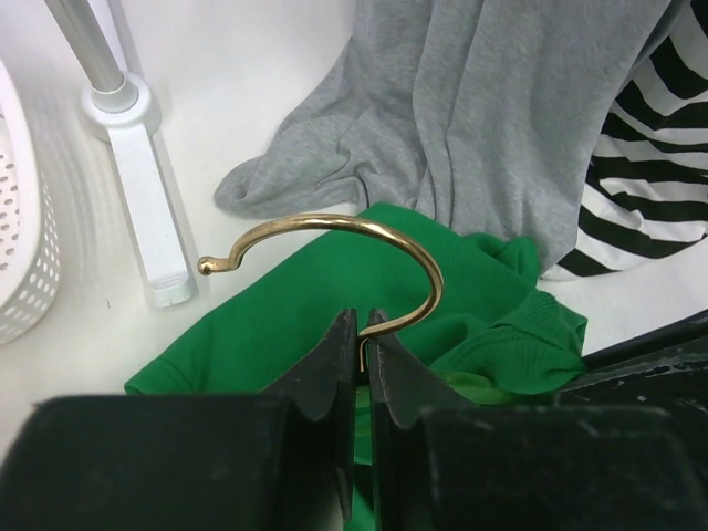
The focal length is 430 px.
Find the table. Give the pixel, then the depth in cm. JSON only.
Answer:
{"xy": [278, 66], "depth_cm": 42.2}

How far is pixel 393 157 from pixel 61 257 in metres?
0.273

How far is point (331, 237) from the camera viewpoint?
1.103 feet

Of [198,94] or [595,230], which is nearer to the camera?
[595,230]

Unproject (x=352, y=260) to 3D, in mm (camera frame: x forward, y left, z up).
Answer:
(331, 6, 4)

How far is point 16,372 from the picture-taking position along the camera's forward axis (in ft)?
0.988

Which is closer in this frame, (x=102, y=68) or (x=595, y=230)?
(x=102, y=68)

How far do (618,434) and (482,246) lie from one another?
322mm

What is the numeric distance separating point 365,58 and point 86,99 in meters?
0.237

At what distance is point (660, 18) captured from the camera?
9.48 inches

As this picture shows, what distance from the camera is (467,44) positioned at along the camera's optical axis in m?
0.308

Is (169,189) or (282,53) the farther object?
(282,53)

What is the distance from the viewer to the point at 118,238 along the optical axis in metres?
0.343

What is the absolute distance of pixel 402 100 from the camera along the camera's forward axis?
38.1 centimetres

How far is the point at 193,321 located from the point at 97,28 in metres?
0.216

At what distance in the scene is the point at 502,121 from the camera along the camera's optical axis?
32.3 cm

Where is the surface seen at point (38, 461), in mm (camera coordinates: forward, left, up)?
(31, 23, -14)

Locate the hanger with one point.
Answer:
(333,219)

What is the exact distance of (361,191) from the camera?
1.206 ft
